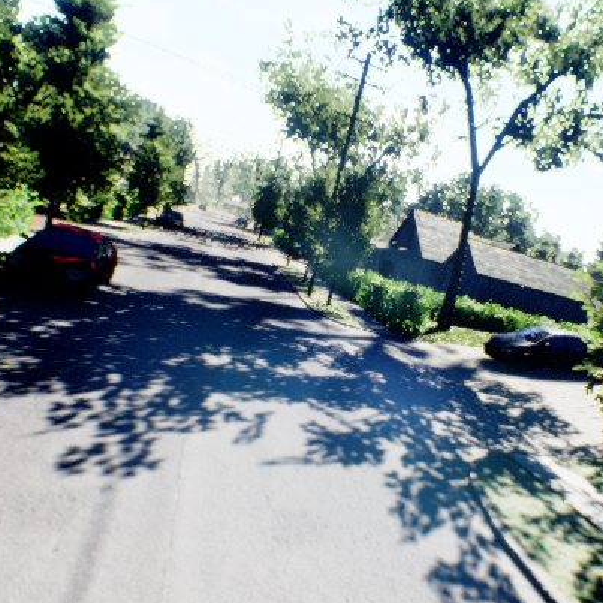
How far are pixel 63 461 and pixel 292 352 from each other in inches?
311

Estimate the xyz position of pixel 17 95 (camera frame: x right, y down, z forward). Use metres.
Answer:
(-5.63, -4.13, 10.74)

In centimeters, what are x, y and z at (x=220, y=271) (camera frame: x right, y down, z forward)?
(-413, -152, 2646)

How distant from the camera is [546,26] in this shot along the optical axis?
77.6 ft

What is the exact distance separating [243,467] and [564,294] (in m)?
34.1

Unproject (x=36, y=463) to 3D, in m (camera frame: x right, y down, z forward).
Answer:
(-3.12, 1.96, 6.16)

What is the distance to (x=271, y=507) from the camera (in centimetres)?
612

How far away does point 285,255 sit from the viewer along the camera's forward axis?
49.8m

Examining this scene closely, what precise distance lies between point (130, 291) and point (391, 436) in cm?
1084

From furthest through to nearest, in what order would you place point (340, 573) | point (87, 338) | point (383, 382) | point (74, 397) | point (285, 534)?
1. point (383, 382)
2. point (87, 338)
3. point (74, 397)
4. point (285, 534)
5. point (340, 573)

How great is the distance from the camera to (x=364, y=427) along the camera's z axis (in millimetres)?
9370

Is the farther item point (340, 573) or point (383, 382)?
point (383, 382)

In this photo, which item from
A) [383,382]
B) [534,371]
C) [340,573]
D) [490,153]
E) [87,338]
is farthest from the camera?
[490,153]

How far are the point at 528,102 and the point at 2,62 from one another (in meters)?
22.4

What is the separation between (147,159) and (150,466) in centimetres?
3213

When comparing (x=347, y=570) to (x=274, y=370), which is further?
(x=274, y=370)

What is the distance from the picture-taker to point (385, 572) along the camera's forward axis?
5.30m

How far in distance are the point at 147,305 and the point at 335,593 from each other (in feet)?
38.6

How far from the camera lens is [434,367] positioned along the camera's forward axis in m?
16.1

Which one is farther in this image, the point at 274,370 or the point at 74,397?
the point at 274,370

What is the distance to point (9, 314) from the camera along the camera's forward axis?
11.5 metres

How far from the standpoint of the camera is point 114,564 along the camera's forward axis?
187 inches

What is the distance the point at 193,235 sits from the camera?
45273 mm
